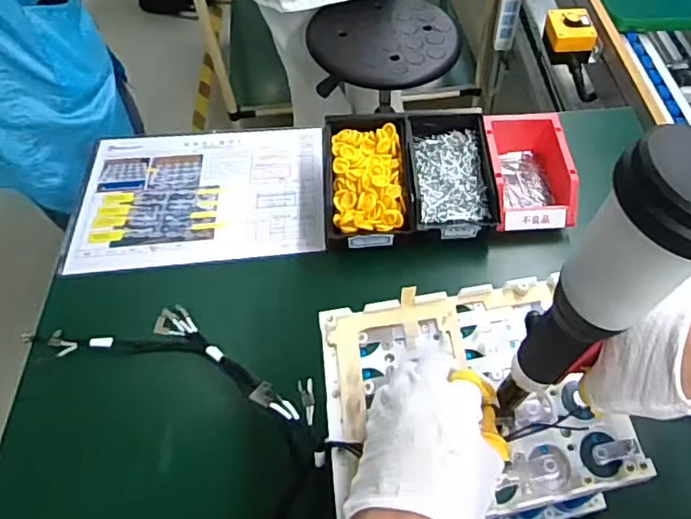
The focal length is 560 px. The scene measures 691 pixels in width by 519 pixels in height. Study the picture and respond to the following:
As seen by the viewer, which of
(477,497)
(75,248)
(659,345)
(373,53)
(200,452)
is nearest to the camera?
(659,345)

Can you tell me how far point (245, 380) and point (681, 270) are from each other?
0.477 meters

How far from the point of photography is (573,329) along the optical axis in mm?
313

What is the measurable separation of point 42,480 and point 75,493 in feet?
0.106

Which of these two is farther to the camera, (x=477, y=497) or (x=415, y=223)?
(x=415, y=223)

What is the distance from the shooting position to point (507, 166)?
2.515ft

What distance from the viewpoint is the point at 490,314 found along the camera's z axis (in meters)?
0.501

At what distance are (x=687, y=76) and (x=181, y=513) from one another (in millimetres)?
1039

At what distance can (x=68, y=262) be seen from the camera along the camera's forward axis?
0.741m

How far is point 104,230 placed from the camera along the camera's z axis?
762mm

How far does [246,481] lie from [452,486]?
278mm

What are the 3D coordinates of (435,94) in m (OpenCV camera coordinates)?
(0.296, -0.534, 1.751)

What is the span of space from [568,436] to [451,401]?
121mm

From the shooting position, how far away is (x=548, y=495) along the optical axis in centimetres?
42.0

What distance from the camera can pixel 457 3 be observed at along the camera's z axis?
195.4cm

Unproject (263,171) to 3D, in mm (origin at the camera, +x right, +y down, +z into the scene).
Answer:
(-105, -125, 798)

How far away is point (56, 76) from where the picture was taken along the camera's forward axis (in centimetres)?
89.1

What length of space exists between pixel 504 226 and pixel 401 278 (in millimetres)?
144

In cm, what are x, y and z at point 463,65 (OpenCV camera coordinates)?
(38.6, -63.3, 173.7)

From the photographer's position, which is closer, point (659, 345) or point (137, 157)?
point (659, 345)

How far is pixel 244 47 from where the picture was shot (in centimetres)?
167.6

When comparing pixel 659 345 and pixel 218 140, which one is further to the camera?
pixel 218 140

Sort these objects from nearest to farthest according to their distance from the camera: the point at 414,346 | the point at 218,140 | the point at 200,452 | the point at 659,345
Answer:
the point at 659,345 → the point at 414,346 → the point at 200,452 → the point at 218,140
